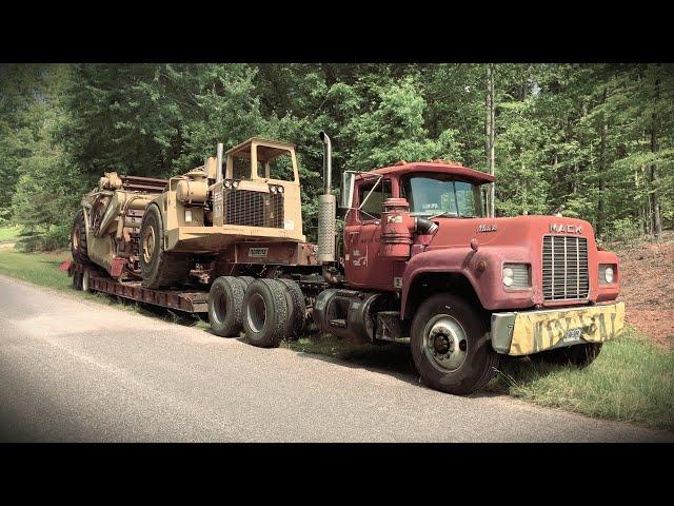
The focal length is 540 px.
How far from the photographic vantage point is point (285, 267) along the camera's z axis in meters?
9.77

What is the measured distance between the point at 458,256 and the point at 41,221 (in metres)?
32.0

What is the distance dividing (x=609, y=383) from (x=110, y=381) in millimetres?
5060

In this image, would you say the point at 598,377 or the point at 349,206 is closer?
the point at 598,377

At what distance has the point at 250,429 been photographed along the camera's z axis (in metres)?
4.22

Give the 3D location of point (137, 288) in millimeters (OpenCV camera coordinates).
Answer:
(-4543, 803, 12367)

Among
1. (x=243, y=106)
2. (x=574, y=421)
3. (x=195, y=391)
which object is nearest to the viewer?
(x=574, y=421)

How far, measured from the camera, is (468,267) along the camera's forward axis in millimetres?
5395

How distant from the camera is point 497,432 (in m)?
4.24

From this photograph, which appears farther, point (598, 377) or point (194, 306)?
point (194, 306)

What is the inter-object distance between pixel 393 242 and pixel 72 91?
9591 mm

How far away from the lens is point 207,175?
10898 millimetres

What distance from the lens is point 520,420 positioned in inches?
181

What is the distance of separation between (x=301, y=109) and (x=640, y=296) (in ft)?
39.8

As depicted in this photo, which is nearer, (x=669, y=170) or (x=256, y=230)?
(x=256, y=230)

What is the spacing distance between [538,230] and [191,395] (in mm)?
3777

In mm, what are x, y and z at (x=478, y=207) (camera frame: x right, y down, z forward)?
(1871, -605, 7176)

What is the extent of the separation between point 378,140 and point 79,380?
11.1 m

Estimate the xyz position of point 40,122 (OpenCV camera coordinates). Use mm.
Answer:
(-3364, -1476, 6164)

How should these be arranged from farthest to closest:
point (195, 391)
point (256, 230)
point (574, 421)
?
point (256, 230)
point (195, 391)
point (574, 421)

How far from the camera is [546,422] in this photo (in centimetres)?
454

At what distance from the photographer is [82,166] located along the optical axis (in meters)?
20.8

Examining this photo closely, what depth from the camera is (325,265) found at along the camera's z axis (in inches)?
321
